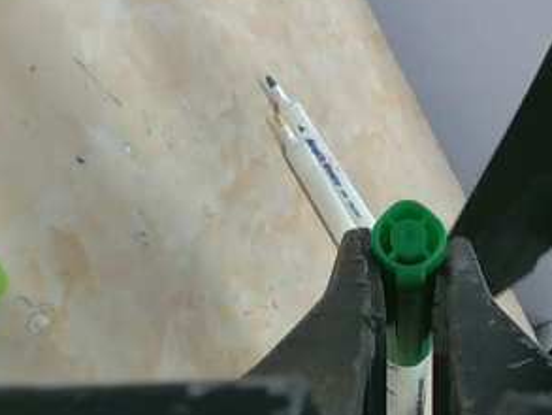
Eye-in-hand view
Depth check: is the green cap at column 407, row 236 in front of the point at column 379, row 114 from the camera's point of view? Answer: Yes
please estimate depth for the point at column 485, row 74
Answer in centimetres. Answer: About 64.6 centimetres
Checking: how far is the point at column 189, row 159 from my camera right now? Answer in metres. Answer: About 0.325 metres
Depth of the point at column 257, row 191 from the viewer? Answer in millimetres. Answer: About 360 millimetres
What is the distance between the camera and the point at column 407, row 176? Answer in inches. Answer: About 21.0 inches
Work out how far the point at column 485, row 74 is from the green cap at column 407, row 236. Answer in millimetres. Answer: About 564 millimetres
